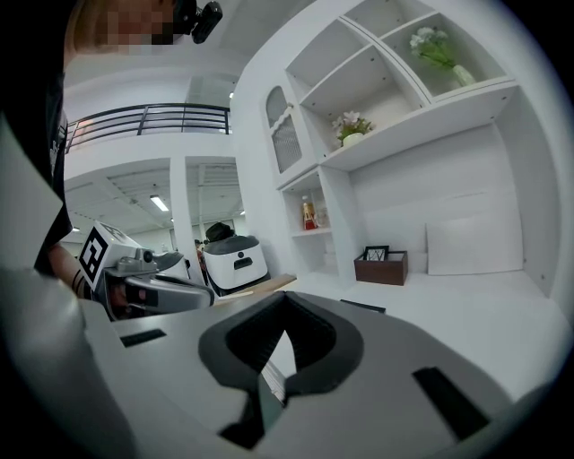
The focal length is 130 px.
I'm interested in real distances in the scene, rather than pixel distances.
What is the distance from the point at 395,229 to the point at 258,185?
52.12 inches

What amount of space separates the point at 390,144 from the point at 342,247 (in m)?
0.42

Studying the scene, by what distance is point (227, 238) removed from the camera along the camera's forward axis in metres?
1.13

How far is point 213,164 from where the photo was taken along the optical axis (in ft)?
6.91

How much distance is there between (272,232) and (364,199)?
3.072 ft

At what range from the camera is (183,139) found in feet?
5.13

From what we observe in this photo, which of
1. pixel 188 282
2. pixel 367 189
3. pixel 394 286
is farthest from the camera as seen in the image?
pixel 367 189

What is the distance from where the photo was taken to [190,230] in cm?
155.7

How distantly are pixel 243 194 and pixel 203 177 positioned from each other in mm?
1386

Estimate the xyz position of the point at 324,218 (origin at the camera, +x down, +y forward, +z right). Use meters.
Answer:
(-0.034, 0.537, 0.150)

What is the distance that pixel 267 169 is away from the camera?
125.2 centimetres

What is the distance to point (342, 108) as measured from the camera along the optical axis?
519 millimetres

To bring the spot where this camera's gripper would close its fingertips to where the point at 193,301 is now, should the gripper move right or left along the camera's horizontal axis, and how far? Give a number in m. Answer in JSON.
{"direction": "left", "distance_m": 0.091}

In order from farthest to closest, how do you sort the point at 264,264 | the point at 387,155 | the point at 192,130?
the point at 192,130 > the point at 264,264 > the point at 387,155

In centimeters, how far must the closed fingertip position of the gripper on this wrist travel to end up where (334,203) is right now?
47.0

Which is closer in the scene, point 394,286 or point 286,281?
point 394,286

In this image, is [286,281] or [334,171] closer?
[334,171]

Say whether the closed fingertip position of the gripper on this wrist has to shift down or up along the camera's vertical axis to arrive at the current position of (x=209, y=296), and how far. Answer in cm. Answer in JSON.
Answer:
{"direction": "down", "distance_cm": 2.3}

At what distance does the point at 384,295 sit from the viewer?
377 mm

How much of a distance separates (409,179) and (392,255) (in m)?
0.33

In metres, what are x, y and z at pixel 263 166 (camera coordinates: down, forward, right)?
(-0.623, 1.318, -0.247)

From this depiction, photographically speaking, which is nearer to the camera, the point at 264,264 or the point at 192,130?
the point at 264,264

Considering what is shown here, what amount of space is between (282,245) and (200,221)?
378.8 cm

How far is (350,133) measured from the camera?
0.46m

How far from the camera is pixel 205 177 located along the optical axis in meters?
2.63

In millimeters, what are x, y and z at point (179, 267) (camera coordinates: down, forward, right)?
(321, 878, -841)

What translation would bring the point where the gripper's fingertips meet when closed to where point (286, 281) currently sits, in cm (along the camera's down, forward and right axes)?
(34.5, 84.7, 0.2)
